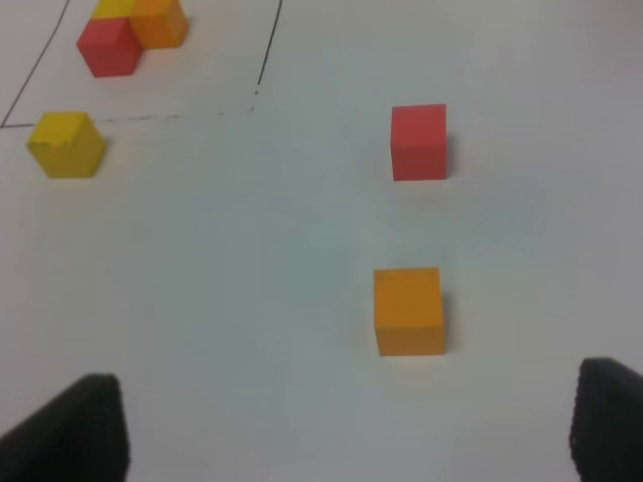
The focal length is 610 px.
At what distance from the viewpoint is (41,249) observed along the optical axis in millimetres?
473

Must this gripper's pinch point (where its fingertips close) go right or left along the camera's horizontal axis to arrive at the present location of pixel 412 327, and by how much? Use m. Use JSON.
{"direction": "right", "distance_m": 0.049}

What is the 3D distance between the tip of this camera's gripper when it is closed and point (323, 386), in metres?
0.263

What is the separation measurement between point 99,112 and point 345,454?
39.0 cm

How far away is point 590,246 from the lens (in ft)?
1.365

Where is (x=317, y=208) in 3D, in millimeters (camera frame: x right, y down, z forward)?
(-4, -26, 466)

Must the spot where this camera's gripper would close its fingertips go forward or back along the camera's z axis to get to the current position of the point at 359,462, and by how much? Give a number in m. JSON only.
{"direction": "forward", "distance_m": 0.226}

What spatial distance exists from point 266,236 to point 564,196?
21.8cm

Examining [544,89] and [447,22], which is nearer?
[544,89]

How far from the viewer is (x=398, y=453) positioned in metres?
0.347

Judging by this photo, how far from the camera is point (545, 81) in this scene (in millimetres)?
522

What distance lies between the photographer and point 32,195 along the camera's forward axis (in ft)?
1.676

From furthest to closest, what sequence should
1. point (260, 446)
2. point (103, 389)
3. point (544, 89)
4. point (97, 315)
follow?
point (544, 89) → point (97, 315) → point (260, 446) → point (103, 389)

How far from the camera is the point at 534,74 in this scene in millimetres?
529

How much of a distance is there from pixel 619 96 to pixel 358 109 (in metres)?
0.211

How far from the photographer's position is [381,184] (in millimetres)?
473

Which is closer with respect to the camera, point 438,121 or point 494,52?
point 438,121

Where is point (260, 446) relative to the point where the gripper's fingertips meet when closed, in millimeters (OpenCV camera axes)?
(-39, 89, 238)

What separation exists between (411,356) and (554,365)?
84mm

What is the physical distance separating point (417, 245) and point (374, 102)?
0.159 meters

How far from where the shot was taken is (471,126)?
501 mm

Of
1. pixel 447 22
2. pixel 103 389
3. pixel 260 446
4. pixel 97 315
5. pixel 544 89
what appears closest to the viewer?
pixel 103 389

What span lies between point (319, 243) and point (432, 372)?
126 mm

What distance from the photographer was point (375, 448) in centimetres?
35.0

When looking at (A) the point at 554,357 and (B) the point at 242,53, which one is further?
(B) the point at 242,53

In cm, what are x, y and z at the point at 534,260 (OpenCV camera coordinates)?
(14.2, 1.3, 41.5)

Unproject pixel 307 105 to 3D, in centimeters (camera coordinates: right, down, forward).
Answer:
(-1.4, -12.0, 53.9)
